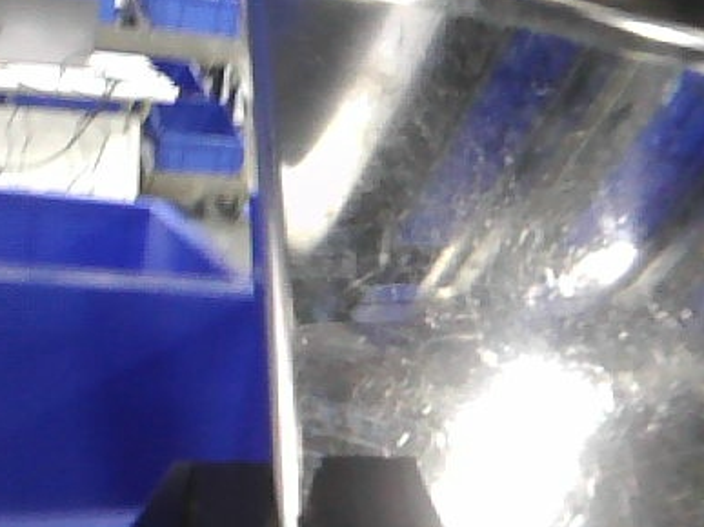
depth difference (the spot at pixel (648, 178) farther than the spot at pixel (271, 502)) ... 6.2 inches.
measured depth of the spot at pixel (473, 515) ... 8.0 inches.
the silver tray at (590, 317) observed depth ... 9.3 inches.
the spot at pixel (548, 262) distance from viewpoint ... 9.3 inches.
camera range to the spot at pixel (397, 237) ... 8.9 inches.
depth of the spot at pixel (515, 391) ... 8.8 inches.
